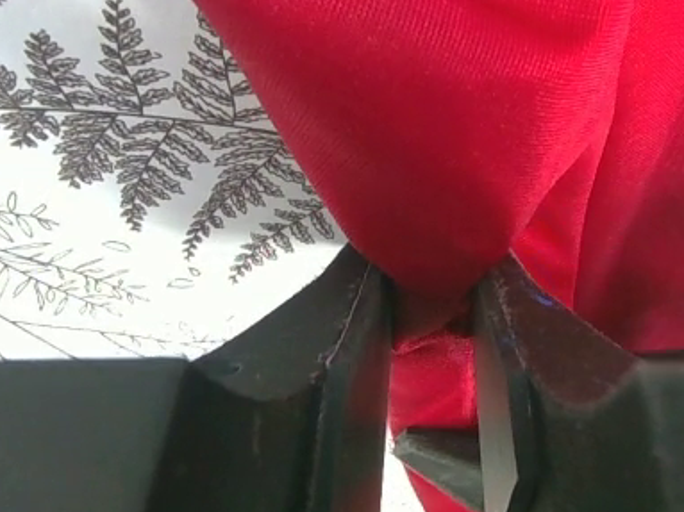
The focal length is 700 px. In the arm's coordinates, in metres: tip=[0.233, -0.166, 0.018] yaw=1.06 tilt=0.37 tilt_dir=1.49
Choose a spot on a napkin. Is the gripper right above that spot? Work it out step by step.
Napkin: pixel (468, 45)
Going straight down, the gripper lands at: (429, 236)
Gap right in the image ≈ 0.000 m
Gap up in the image ≈ 0.059 m
Image right, in the arm's axes = (cos(yaw), sin(yaw)) = (cos(1.06), sin(1.06)) = (0.489, 0.872)
Image up, in the arm's axes = (-sin(yaw), cos(yaw)) = (-0.872, 0.489)
Move = gap right * image right + gap up * image up = 0.000 * (0.489, 0.872) + 0.059 * (-0.872, 0.489) = (-0.051, 0.029) m
New position = tip + move = (0.233, -0.166) + (-0.051, 0.029) = (0.182, -0.137) m
Distance to move = sqrt((-0.051)^2 + 0.029^2) = 0.059 m
Lined up (within 0.02 m)? 0.059 >= 0.02, so no
